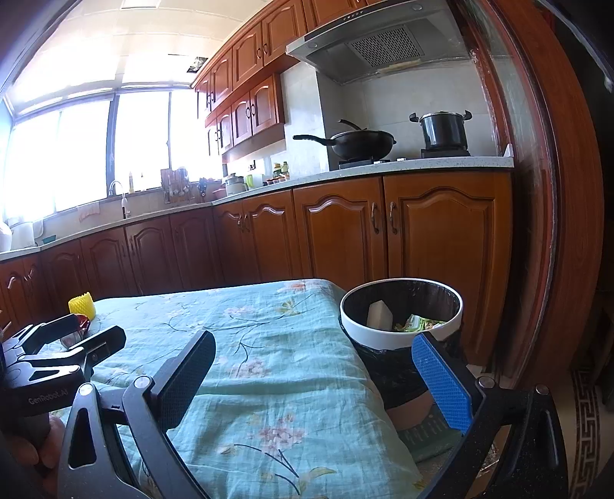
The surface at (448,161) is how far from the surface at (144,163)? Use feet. 7.9
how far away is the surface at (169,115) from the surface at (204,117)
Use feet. 1.5
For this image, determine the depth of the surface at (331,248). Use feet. 3.3
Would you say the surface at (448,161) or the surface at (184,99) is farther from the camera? surface at (184,99)
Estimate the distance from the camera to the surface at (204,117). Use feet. 6.0
